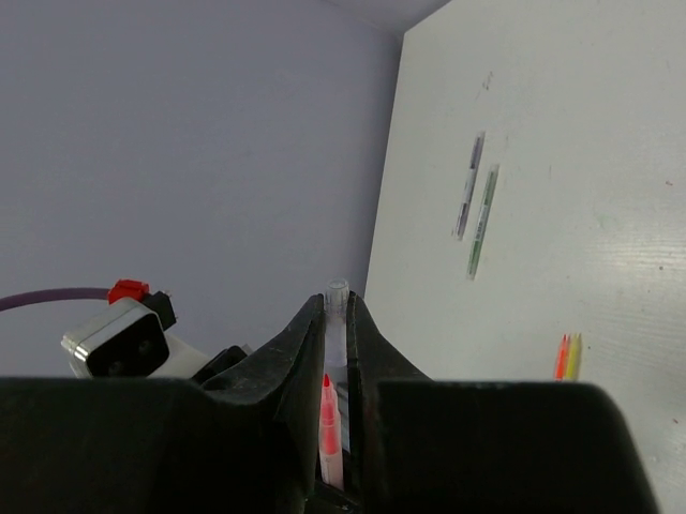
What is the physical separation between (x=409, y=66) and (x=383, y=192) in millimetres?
234

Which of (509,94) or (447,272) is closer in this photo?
(509,94)

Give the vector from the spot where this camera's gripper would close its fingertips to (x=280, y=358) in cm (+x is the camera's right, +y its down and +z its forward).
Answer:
(-1.0, 0.4, -5.9)

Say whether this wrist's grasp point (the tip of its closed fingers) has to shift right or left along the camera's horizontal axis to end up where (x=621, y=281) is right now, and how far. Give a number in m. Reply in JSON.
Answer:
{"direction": "right", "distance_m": 0.260}

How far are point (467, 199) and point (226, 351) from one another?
44.0 cm

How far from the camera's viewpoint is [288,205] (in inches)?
30.16

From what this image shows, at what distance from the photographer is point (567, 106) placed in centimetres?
47.1

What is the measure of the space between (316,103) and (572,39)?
17.39 inches

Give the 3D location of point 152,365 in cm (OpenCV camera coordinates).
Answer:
(-11.6, 6.5, 24.5)

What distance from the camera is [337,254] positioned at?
0.813 m

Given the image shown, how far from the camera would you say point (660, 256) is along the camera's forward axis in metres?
0.367

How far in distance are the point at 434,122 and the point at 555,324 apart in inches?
15.14

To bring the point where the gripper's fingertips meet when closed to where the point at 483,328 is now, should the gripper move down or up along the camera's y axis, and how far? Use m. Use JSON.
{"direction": "down", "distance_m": 0.075}

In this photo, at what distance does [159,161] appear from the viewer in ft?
2.188

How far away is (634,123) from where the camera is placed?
1.322 feet

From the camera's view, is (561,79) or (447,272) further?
(447,272)

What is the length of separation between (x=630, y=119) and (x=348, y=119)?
507mm

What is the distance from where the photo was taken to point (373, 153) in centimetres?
83.9

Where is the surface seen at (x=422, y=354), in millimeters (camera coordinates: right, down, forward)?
(107, 150, 630)

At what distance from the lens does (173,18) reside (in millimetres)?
666

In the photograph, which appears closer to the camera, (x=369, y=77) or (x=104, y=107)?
(x=104, y=107)

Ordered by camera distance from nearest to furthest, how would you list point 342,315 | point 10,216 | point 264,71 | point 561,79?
point 342,315 → point 561,79 → point 10,216 → point 264,71

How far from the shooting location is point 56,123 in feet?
1.981

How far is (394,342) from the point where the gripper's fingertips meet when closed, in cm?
56.8

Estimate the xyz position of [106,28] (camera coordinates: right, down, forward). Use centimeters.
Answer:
(-36.8, -34.1, 62.7)

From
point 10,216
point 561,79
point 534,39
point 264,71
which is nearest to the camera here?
point 561,79

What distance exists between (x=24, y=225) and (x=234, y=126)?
34.2 centimetres
